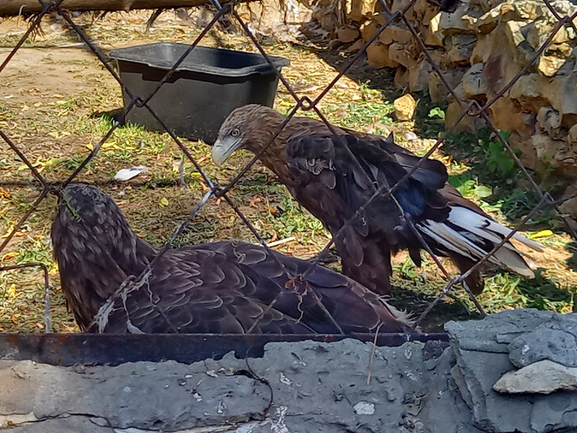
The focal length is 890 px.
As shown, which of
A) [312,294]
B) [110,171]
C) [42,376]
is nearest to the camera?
[42,376]

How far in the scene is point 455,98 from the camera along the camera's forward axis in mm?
1869

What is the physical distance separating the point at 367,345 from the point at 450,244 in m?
2.00

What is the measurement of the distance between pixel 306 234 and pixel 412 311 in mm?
837

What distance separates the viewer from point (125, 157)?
529 cm

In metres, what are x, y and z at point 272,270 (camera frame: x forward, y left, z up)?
(2.75, 0.05, -0.17)

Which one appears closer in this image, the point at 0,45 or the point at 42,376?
the point at 42,376

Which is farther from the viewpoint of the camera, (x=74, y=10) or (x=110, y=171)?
(x=110, y=171)

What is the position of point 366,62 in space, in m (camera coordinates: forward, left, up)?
(7.84, -0.69, 1.36)

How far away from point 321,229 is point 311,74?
3.30m

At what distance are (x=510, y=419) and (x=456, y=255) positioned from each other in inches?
84.1

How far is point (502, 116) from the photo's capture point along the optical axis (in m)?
5.62

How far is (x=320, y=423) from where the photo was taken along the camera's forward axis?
169cm

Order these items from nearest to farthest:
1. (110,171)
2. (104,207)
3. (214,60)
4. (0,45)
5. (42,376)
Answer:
(42,376) < (104,207) < (110,171) < (214,60) < (0,45)

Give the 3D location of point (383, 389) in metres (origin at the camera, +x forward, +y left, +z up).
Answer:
(1.74, -0.18, -0.33)

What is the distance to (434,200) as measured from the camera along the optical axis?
3.79 metres

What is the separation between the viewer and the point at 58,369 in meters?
1.72

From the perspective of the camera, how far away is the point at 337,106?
6.57 m

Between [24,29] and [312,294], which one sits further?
[24,29]

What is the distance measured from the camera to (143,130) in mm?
5668

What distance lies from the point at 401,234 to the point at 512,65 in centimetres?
208

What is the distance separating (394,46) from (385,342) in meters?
5.65

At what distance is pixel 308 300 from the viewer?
2.64 meters
